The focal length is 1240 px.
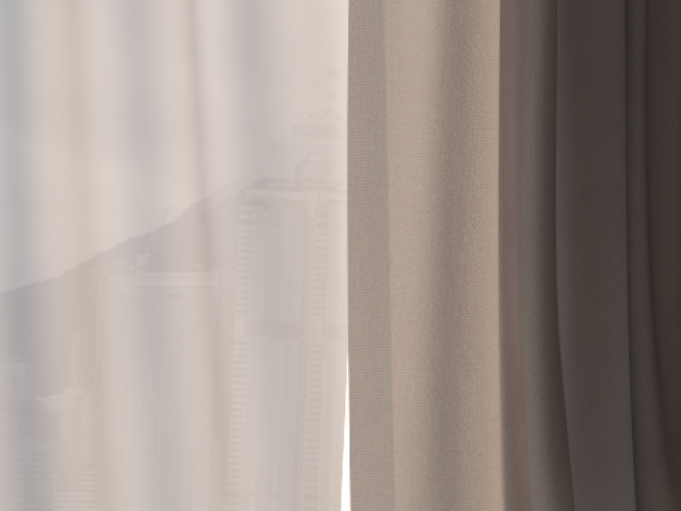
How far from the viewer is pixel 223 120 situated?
5.93 feet

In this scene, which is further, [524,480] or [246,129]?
[524,480]

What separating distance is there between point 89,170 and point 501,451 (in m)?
0.77

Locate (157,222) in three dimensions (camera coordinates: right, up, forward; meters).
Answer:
(-0.25, 0.05, 1.72)

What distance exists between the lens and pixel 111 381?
1.73 m

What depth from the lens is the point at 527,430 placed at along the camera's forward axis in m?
1.86

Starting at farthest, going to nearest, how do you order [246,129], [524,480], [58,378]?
[524,480] → [246,129] → [58,378]

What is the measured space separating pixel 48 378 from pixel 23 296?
0.11 m

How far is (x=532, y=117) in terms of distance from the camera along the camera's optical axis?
6.09 feet

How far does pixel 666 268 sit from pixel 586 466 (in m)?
0.35

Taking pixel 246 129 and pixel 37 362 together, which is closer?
pixel 37 362

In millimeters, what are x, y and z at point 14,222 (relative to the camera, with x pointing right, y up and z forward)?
(-432, 45, 1657)

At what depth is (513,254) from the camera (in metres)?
1.93

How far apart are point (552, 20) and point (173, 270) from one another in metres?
0.69

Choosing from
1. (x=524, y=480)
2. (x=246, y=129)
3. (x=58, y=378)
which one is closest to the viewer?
(x=58, y=378)

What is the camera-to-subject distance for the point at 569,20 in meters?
1.97

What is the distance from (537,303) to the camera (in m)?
1.84

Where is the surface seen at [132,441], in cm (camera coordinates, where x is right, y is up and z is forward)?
(-29, -26, 175)

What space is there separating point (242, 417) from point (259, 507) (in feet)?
0.45

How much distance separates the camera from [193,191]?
1.73m

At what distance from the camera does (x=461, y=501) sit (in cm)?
186

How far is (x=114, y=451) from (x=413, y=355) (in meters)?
0.46
